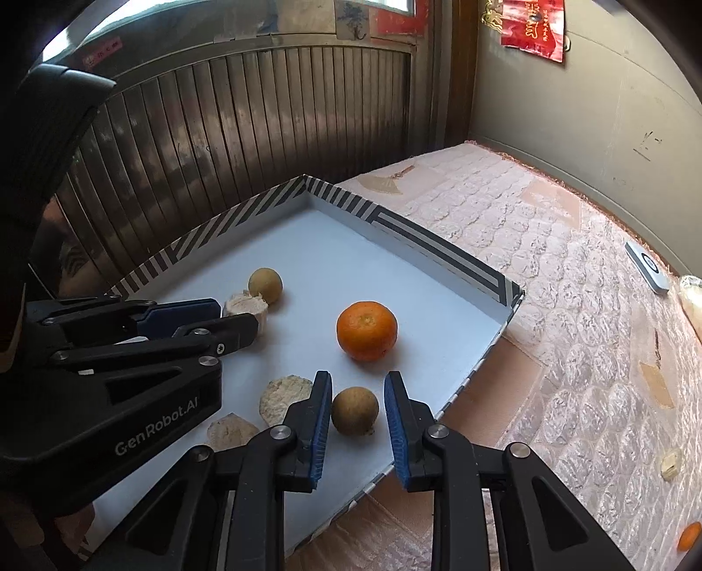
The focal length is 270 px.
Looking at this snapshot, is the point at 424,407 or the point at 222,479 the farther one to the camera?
the point at 424,407

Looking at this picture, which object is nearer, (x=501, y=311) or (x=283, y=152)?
(x=501, y=311)

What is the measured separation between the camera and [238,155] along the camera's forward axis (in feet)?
0.97

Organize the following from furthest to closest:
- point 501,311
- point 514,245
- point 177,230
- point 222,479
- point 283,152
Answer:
point 283,152, point 177,230, point 514,245, point 501,311, point 222,479

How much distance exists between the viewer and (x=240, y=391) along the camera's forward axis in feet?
0.48

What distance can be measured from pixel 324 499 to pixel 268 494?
0.257 ft

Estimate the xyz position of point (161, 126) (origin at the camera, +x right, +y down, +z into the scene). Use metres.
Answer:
(-0.218, -0.212, 0.194)

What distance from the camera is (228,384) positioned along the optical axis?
149 mm

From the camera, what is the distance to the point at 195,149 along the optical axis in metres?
0.25

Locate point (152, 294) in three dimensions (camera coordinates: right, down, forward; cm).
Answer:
(-17.6, -1.6, 19.0)

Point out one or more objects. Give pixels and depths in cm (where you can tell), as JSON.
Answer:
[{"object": "pale scrap", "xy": [671, 461]}, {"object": "brown round fruit", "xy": [354, 411], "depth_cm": 11.6}, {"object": "mattress", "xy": [549, 272], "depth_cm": 20.6}, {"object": "orange", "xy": [367, 330], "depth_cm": 14.0}, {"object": "white remote", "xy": [647, 266]}, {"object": "tray floor", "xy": [334, 272], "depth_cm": 20.4}]

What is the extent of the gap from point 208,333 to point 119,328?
61 mm

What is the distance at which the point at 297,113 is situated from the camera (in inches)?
12.44

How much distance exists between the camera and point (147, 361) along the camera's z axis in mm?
70

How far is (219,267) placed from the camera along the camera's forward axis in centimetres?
21.4

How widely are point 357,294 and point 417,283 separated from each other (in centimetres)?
4.5

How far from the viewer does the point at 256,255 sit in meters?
0.22

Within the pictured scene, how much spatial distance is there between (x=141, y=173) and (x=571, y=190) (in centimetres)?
67.6
